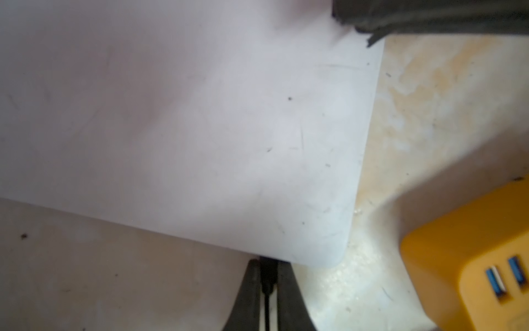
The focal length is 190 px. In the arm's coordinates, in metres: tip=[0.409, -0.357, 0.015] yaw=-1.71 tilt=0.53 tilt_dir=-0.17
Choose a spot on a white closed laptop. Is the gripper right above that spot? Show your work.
White closed laptop: at (200, 129)
Spot straight below the gripper: (266, 268)
Offset right in the picture ≈ -0.030 m
Offset up in the picture ≈ 0.064 m
Picture right, in the arm's axes = (cos(yaw), sin(yaw)) = (cos(-1.71), sin(-1.71)) = (-0.139, -0.990)
Picture up, in the arm's axes = (-sin(yaw), cos(yaw)) = (0.990, -0.139)
Move = offset right × picture right + offset up × picture up = -0.030 × (-0.139, -0.990) + 0.064 × (0.990, -0.139) = (0.068, 0.021) m
Target = tip + move = (0.409, -0.357) + (0.068, 0.021) = (0.477, -0.336) m
Distance to move = √(0.068² + 0.021²) = 0.071 m
Lined up (within 0.02 m)? 0.071 ≥ 0.02, so no
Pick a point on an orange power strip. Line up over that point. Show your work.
Orange power strip: at (472, 258)
Spot straight below the gripper: (266, 268)
Offset right in the picture ≈ 0.080 m
Offset up in the picture ≈ 0.013 m
Picture right, in the arm's axes = (cos(yaw), sin(yaw)) = (cos(-1.71), sin(-1.71)) = (-0.139, -0.990)
Picture up, in the arm's axes = (-sin(yaw), cos(yaw)) = (0.990, -0.139)
Move = offset right × picture right + offset up × picture up = 0.080 × (-0.139, -0.990) + 0.013 × (0.990, -0.139) = (0.002, -0.081) m
Target = tip + move = (0.409, -0.357) + (0.002, -0.081) = (0.411, -0.438) m
Distance to move = √(0.002² + (-0.081)²) = 0.081 m
Lined up before the move (within 0.02 m)? 0.081 ≥ 0.02, so no
